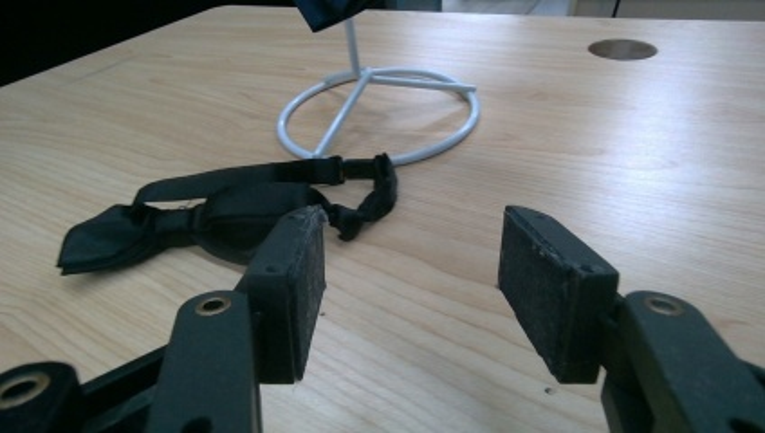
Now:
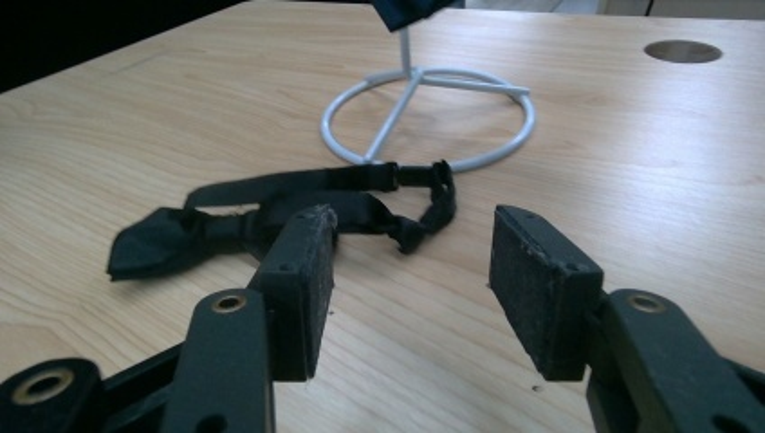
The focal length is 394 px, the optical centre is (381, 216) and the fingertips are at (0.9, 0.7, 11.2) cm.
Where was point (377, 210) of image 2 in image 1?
[317, 200]
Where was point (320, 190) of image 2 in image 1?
[263, 183]
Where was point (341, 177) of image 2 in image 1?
[289, 172]
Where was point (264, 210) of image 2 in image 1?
[209, 203]
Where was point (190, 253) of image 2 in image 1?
[141, 246]
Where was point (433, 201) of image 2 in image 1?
[373, 191]
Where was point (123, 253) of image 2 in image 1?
[74, 248]
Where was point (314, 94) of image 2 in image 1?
[275, 96]
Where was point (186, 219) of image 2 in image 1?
[136, 214]
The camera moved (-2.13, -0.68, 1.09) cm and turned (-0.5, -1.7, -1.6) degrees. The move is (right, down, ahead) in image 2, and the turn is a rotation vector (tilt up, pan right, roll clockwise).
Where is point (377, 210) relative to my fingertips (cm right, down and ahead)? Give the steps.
In image 1: (317, 200)
Lens distortion: small
With the camera's turn undone = (317, 200) rotated by (0.5, 1.7, 1.6) degrees = (329, 195)
Parallax in x = 329 - 377 = -48 px
Pixels from centre = 329 - 381 = -52 px
Depth = (focal length × move right - pixels from centre × move ahead) / parallax = (394 × (-2.13) - (-52) × 1.09) / (-48) = (-839.22 - (-56.68)) / (-48) = -782.54 / (-48) = 16.3 cm
Right of the camera = (x - centre x) × depth / focal length = (377 - 381) × 16.3 / 394 = -0.2 cm
Down from the camera = (y - centre y) × depth / focal length = (210 - 216) × 16.3 / 394 = -0.2 cm
From the fingertips = (right, down, depth) - fingertips = (-0.2, -0.2, 16.3) - (0.9, 0.7, 11.2) = (-1.1, -0.9, 5.1) cm
Would the fingertips close on that exact spot? no
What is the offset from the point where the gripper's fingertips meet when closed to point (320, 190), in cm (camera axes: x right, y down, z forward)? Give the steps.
In image 1: (263, 183)
Lens distortion: small
With the camera's turn undone = (263, 183) rotated by (0.5, 1.7, 1.6) degrees = (277, 177)
Parallax in x = 277 - 320 = -43 px
Pixels from centre = 277 - 381 = -104 px
Depth = (focal length × move right - pixels from centre × move ahead) / parallax = (394 × (-2.13) - (-104) × 1.09) / (-43) = (-839.22 - (-113.36)) / (-43) = -725.86 / (-43) = 16.9 cm
Right of the camera = (x - centre x) × depth / focal length = (320 - 381) × 16.9 / 394 = -2.6 cm
Down from the camera = (y - centre y) × depth / focal length = (190 - 216) × 16.9 / 394 = -1.1 cm
From the fingertips = (right, down, depth) - fingertips = (-2.6, -1.1, 16.9) - (0.9, 0.7, 11.2) = (-3.5, -1.8, 5.7) cm
Would the fingertips close on that exact spot? no
